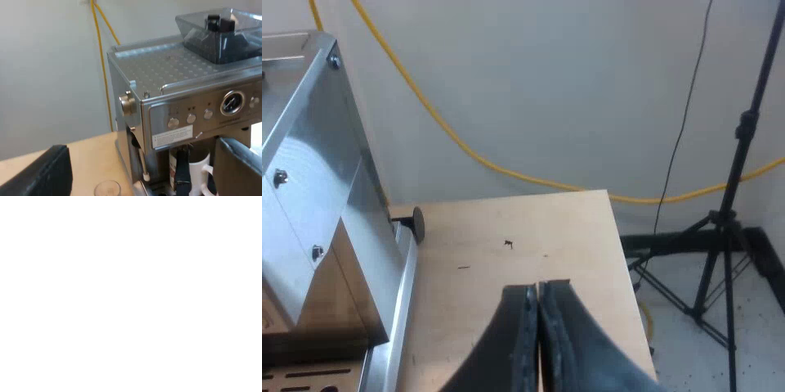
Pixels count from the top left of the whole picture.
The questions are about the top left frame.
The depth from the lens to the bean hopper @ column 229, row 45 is 0.416 m.
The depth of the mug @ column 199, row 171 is 0.478 m.
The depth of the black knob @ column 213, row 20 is 0.449 m.
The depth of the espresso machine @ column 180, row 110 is 0.367 m.
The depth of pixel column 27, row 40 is 1.021 m.
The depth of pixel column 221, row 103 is 0.387 m.
